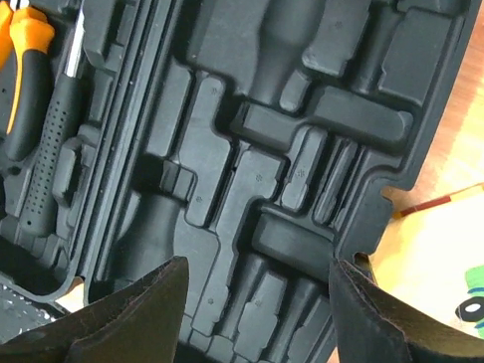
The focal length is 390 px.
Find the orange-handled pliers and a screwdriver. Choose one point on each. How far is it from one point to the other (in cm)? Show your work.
Orange-handled pliers: pixel (19, 28), depth ≈ 23.2 cm
Screwdriver: pixel (39, 214), depth ≈ 25.0 cm
Offset in the image plane ≈ 11.3 cm
Depth offset = 25.0 − 23.2 = 1.8 cm
Straight-line distance = √(offset in the image plane² + depth offset²) = √(11.3² + 1.8²) = 11.4 cm
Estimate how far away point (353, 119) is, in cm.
19.8
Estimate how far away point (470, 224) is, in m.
0.19
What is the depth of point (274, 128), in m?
0.21
